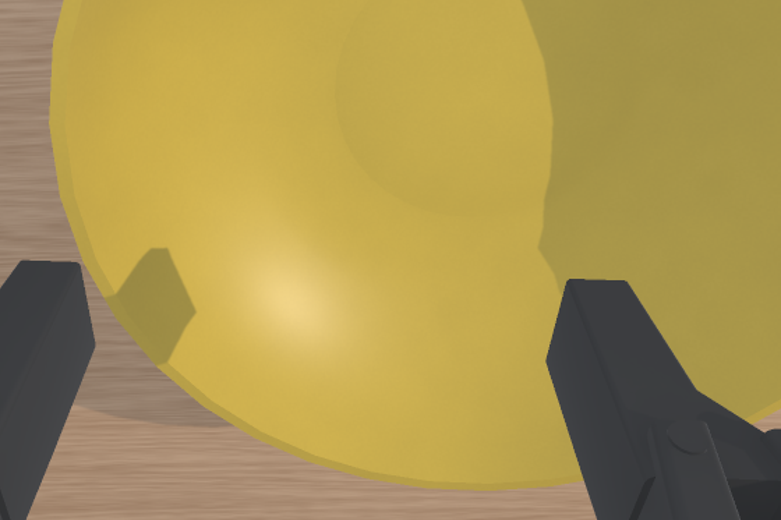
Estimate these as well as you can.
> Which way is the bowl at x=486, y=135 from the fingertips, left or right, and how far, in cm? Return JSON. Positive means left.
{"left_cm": -4.2}
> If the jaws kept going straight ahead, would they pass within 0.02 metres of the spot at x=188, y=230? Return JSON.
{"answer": false}
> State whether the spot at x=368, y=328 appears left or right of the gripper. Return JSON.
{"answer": "right"}
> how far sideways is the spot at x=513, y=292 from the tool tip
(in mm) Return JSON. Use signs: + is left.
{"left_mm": -54}
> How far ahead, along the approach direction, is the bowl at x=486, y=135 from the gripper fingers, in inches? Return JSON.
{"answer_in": 3.2}
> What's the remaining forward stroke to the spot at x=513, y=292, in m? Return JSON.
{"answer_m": 0.074}
